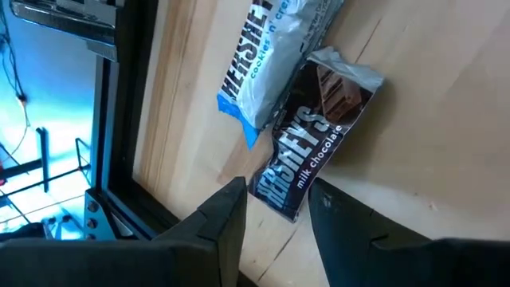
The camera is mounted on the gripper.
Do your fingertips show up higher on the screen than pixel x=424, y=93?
no
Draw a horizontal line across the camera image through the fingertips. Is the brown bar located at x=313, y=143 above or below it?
above
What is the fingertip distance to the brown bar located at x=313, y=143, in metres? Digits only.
0.024
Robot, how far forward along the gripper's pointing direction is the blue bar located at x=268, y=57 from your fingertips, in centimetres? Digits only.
1.0
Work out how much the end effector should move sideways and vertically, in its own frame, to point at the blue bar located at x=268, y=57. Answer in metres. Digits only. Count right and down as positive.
-0.006, -0.054
